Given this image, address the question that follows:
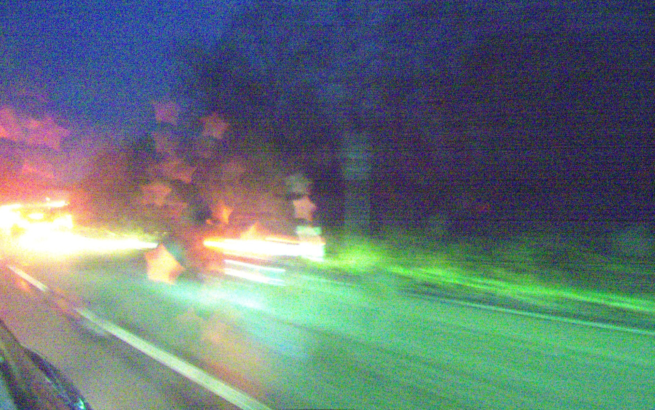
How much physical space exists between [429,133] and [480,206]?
2.95 meters

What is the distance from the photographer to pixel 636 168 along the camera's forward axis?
9.26m

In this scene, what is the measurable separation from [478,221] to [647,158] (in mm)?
4670

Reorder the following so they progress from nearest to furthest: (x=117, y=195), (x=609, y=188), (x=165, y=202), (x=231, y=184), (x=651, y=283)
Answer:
(x=651, y=283) < (x=609, y=188) < (x=231, y=184) < (x=165, y=202) < (x=117, y=195)

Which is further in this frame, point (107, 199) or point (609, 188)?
point (107, 199)

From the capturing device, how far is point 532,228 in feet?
29.6

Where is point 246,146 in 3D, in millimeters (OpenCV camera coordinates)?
(-4128, -3032, 18564)

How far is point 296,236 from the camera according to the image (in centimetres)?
470

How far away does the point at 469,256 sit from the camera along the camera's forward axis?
8984 millimetres

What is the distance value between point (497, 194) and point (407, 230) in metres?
3.27

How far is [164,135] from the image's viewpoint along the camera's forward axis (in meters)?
35.9

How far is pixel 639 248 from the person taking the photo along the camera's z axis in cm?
724

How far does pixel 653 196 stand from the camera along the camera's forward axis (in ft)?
28.5

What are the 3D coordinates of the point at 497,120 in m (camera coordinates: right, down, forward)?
(5.20, -2.42, 10.10)

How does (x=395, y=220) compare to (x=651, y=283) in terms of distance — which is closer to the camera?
(x=651, y=283)

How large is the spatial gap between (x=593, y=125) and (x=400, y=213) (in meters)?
5.81

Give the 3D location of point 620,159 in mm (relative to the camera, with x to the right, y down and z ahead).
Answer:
(8306, -1210, 9478)

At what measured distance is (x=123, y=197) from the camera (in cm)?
3027

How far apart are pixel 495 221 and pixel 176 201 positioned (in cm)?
1944

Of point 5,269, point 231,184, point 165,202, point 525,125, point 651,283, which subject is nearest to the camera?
point 651,283

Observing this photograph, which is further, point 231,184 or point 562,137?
point 231,184

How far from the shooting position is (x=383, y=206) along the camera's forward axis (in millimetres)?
12635

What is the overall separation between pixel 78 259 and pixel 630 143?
53.3 feet
